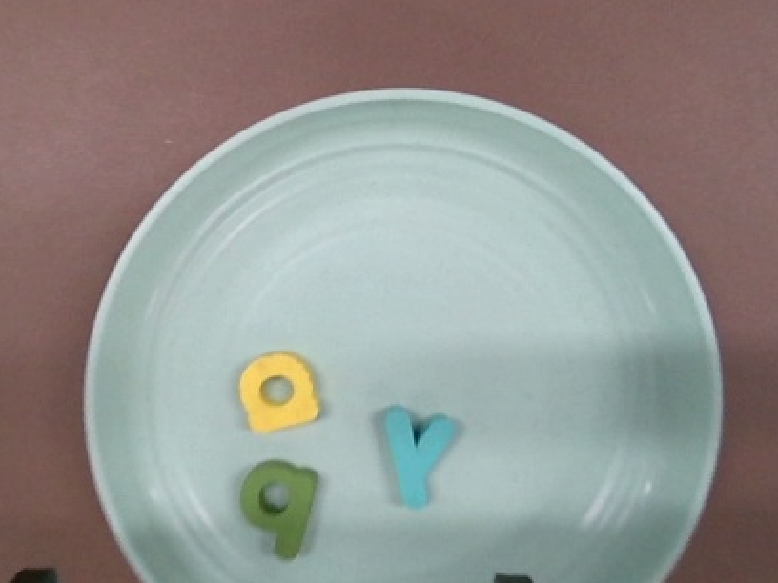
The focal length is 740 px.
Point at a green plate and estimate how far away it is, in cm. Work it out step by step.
Pixel: (555, 244)
Opposite edges: (114, 534), (688, 263)
Span in the image = sqrt((688 - 114)^2 + (534 - 263)^2) = 635 px
Real span: about 19.7 cm
Depth = focal length * real span / span in the image = 740 * 19.7 / 635 = 23.0 cm
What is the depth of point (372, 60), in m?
0.245
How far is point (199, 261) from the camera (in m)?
0.243
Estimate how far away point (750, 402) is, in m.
0.250
